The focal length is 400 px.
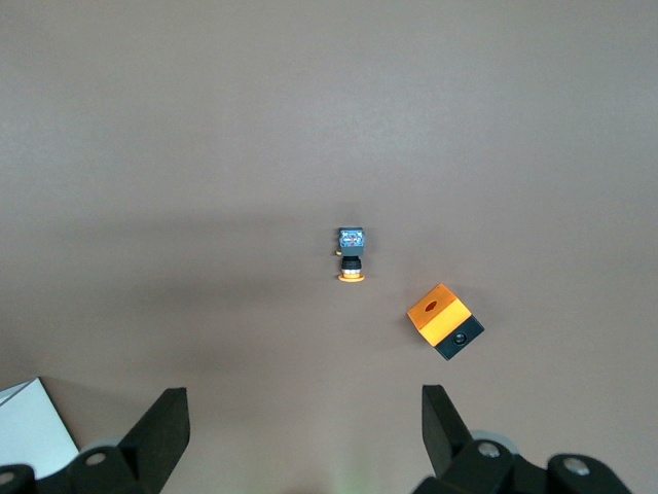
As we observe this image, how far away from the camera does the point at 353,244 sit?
571 millimetres

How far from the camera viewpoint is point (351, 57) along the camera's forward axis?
541mm

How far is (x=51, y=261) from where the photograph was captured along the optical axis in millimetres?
583

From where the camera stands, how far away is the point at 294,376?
2.099 ft

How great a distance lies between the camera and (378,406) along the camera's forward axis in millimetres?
658

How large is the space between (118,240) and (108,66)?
0.24m

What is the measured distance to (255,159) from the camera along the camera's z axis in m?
0.56

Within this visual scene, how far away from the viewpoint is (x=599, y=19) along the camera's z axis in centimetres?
54.4

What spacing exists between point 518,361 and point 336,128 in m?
0.47

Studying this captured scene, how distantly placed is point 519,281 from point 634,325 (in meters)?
0.22

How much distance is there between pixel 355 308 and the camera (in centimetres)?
62.0

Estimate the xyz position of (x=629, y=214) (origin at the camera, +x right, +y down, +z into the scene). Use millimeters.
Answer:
(459, -52, 607)

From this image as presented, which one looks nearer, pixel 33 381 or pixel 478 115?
pixel 478 115

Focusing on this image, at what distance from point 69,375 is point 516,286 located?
718mm

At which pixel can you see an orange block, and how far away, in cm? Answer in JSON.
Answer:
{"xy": [442, 319], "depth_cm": 55.1}

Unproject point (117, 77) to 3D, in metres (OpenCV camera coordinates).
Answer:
(-0.289, -0.231, 0.534)

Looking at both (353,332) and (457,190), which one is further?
(353,332)

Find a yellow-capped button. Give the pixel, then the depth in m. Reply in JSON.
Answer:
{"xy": [353, 252], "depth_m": 0.573}

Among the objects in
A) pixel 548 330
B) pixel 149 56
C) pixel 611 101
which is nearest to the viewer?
pixel 149 56
